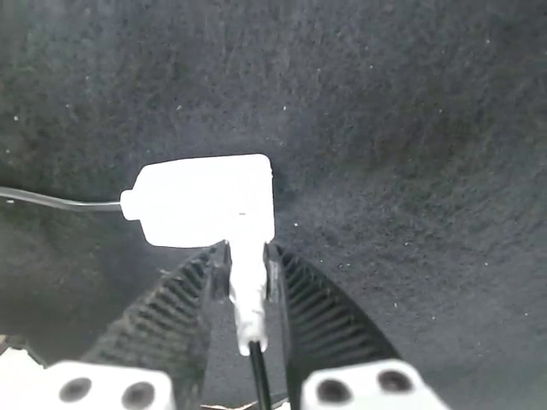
The point at x=33, y=230 has a depth from the camera of 17 cm.
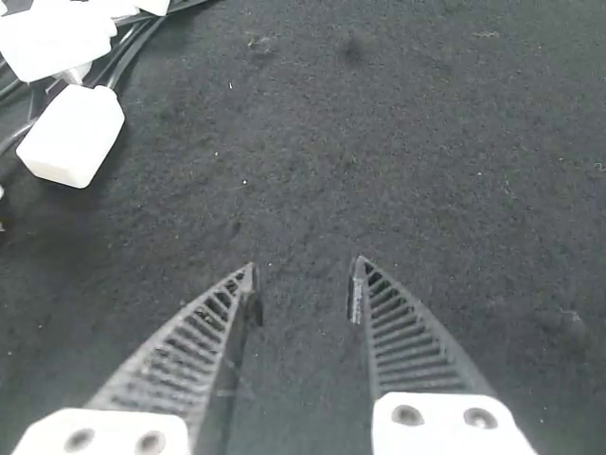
The point at x=380, y=344 has a depth from the camera of 10 cm.
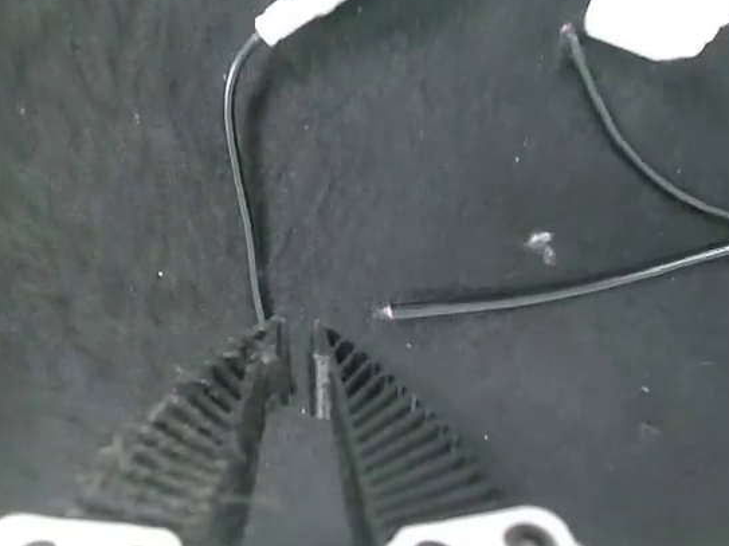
The point at x=176, y=468 has a depth from the camera of 9 cm.
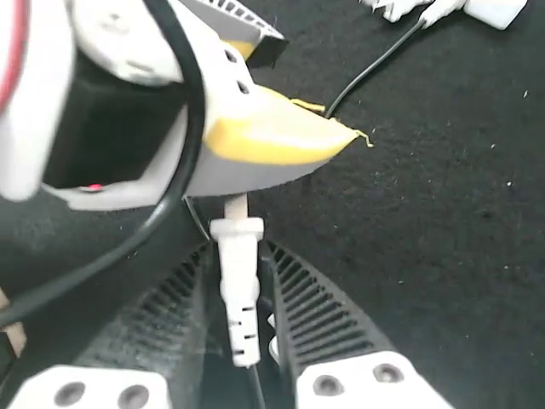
The point at x=20, y=112 has a depth from the camera of 6 cm.
